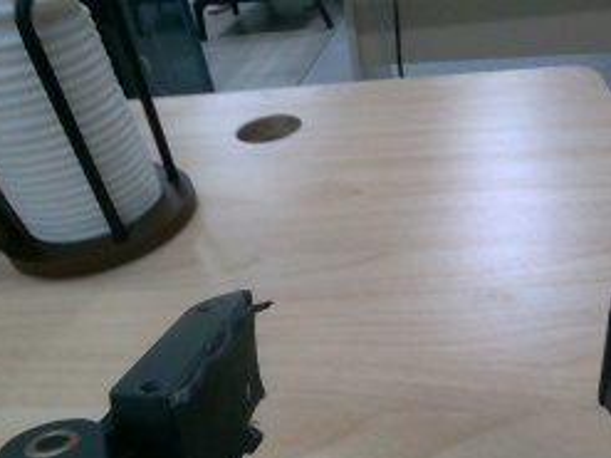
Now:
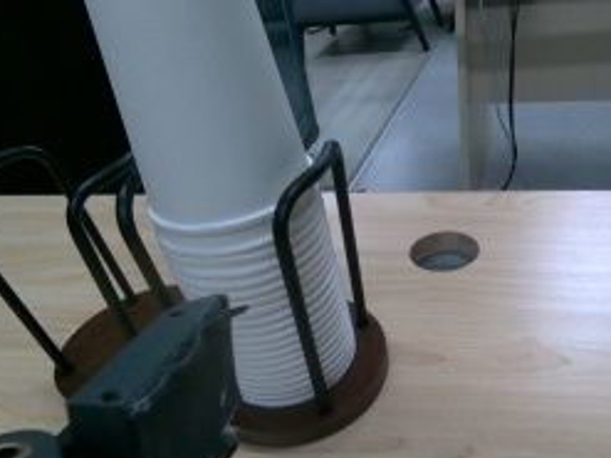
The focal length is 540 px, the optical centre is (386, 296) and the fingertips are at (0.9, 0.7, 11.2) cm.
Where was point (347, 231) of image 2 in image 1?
[143, 89]
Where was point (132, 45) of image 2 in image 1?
out of view
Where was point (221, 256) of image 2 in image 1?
out of view
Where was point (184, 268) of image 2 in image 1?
out of view
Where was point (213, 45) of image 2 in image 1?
out of view
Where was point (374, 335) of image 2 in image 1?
[183, 185]
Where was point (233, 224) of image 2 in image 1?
out of view
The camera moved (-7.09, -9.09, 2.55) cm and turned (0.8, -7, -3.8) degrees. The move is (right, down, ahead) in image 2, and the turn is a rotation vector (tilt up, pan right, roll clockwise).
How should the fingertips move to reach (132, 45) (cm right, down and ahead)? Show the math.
Match in image 1: out of view, so can't triangulate
Estimated depth ≈ 18.1 cm
Right of the camera = (x - centre x) × depth / focal length = (132 - 386) × 18.1 / 540 = -8.5 cm
Down from the camera = (y - centre y) × depth / focal length = (45 - 296) × 18.1 / 540 = -8.4 cm
Offset = (right, down, depth) - fingertips = (-8.5, -8.4, 18.1) - (0.9, 0.7, 11.2) = (-9.4, -9.1, 6.9) cm
Would the fingertips close on that exact spot? no
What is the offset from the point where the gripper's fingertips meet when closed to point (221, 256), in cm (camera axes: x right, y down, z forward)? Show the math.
Match in image 1: out of view, so can't triangulate
Estimated depth ≈ 21.7 cm
Right of the camera = (x - centre x) × depth / focal length = (221 - 386) × 21.7 / 540 = -6.6 cm
Down from the camera = (y - centre y) × depth / focal length = (256 - 296) × 21.7 / 540 = -1.6 cm
Offset = (right, down, depth) - fingertips = (-6.6, -1.6, 21.7) - (0.9, 0.7, 11.2) = (-7.5, -2.3, 10.5) cm
Would the fingertips close on that exact spot? no
